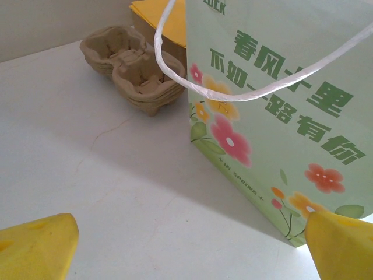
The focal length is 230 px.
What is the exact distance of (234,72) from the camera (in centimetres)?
18.8

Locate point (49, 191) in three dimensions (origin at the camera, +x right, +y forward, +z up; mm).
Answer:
(-196, 325, -74)

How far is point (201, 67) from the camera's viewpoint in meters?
0.226

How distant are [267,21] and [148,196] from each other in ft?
0.847

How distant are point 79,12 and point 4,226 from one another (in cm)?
46.1

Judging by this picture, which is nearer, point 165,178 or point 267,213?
point 267,213

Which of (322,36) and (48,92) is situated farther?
(48,92)

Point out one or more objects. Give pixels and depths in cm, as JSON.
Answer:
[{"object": "paper bag", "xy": [280, 87], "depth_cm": 10.3}]

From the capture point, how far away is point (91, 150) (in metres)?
0.364

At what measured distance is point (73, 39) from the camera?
555 millimetres

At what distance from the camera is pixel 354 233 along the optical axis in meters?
0.071

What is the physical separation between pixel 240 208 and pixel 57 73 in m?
0.441

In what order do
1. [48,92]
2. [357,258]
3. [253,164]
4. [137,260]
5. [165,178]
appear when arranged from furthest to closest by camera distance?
[48,92]
[165,178]
[137,260]
[253,164]
[357,258]

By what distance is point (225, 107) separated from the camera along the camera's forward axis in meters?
0.231

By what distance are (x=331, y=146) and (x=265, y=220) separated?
18.1cm

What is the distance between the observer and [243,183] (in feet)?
0.982

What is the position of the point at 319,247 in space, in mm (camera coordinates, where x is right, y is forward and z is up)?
(50, 85, -41)

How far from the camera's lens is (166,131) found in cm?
38.4
